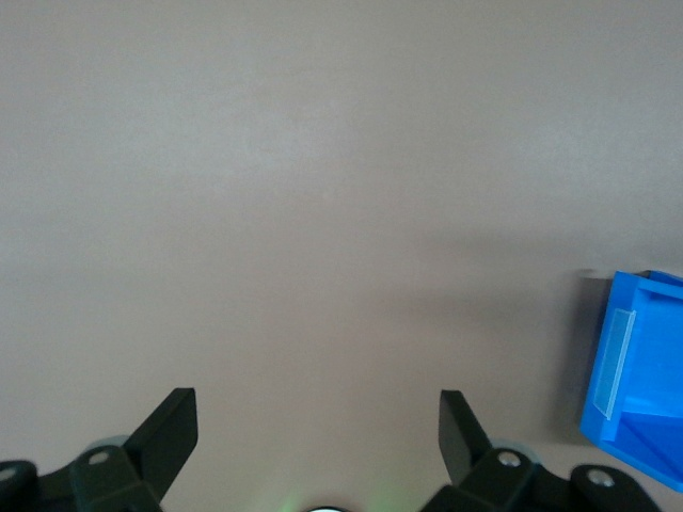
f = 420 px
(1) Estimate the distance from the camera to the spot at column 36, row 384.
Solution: 27.3 in
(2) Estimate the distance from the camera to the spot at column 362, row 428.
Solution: 26.1 in
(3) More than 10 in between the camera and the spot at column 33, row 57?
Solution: Yep
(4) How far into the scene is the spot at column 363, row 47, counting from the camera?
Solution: 22.1 in
